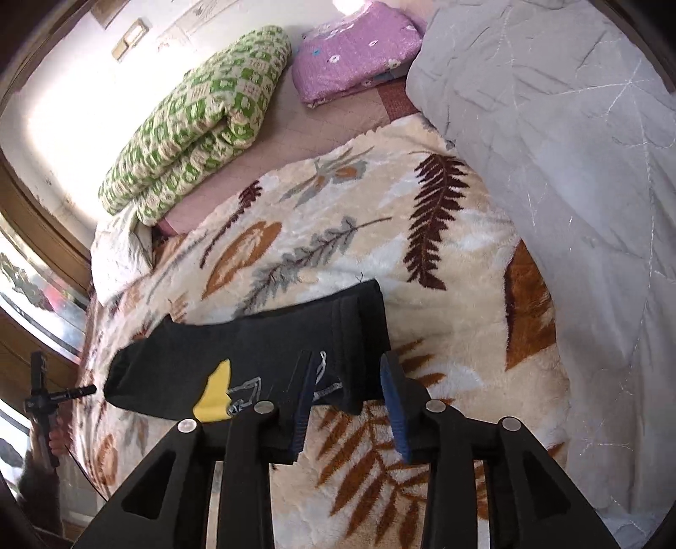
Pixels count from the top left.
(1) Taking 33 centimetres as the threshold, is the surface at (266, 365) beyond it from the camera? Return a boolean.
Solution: false
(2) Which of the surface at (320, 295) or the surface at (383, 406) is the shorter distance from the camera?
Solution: For the surface at (320, 295) versus the surface at (383, 406), closer to the camera is the surface at (383, 406).
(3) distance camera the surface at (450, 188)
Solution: The distance between the lens and the surface at (450, 188) is 25.7 centimetres.
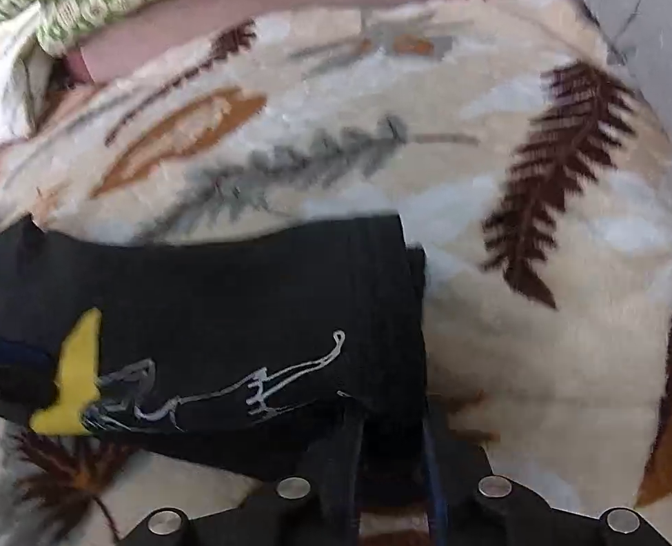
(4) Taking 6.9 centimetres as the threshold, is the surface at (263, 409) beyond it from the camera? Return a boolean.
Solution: true
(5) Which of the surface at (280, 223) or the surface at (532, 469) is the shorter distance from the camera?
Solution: For the surface at (280, 223) versus the surface at (532, 469), closer to the camera is the surface at (532, 469).
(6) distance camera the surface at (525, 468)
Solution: The distance between the lens and the surface at (525, 468) is 11.5 centimetres.
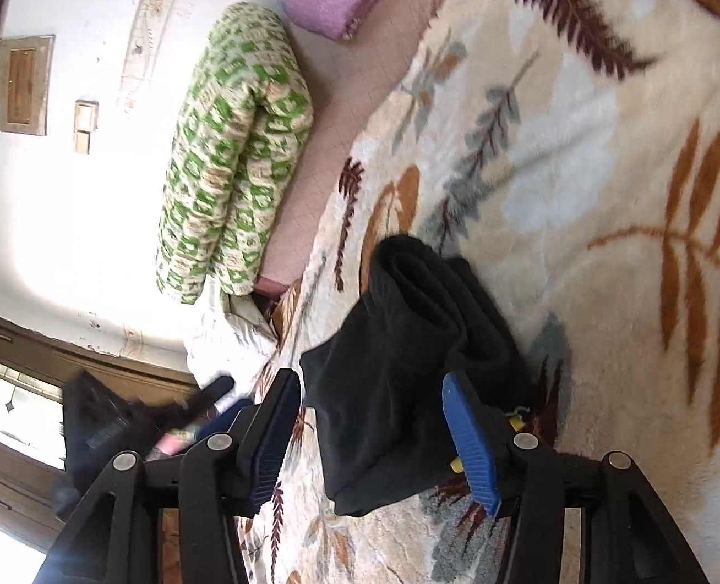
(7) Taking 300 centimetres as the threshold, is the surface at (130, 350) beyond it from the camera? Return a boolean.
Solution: false
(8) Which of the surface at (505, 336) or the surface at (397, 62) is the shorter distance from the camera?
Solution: For the surface at (505, 336) versus the surface at (397, 62), closer to the camera is the surface at (505, 336).
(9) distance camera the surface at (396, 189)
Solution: The distance between the lens and the surface at (396, 189) is 35.9 centimetres.
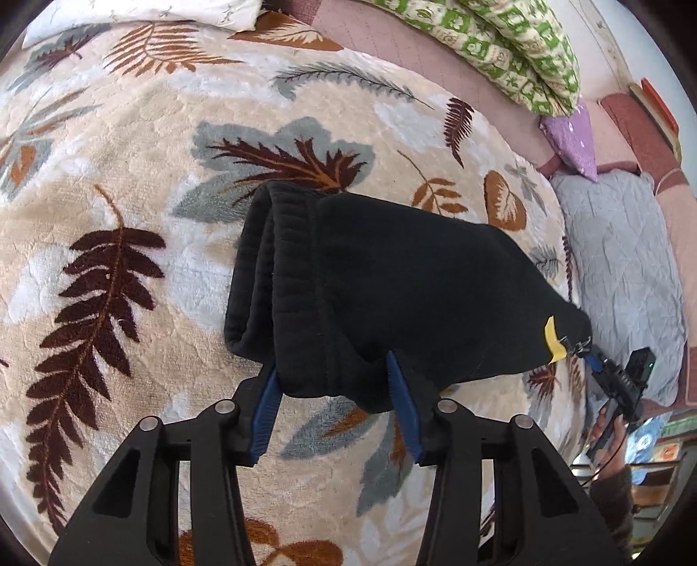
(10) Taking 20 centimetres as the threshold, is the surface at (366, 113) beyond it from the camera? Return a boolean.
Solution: true
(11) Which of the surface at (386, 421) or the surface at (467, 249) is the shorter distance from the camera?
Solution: For the surface at (386, 421) versus the surface at (467, 249), closer to the camera is the surface at (386, 421).
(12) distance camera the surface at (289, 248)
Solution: The distance between the lens and the surface at (289, 248) is 11.9 centimetres.
